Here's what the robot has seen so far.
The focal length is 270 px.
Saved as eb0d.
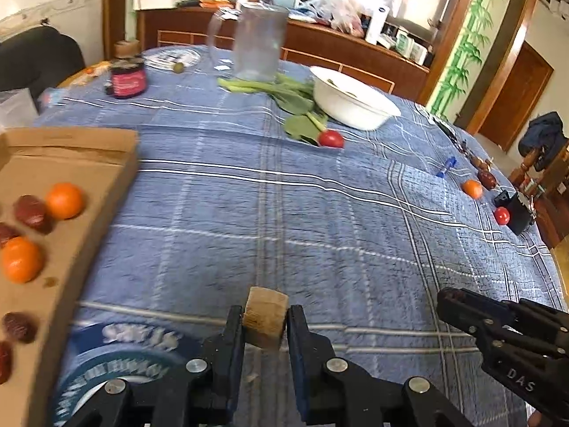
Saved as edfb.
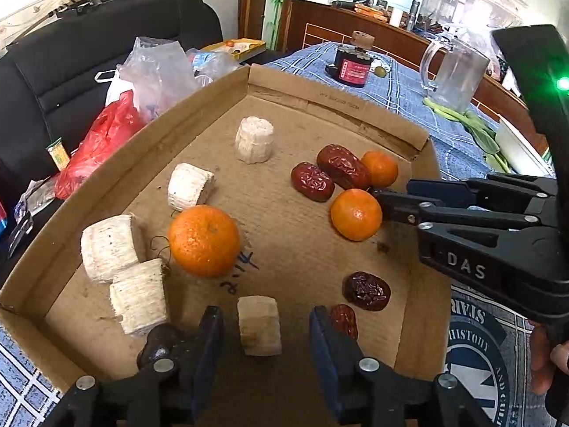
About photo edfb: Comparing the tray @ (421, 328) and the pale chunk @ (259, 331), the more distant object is the tray.
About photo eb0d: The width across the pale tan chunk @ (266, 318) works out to two centimetres.
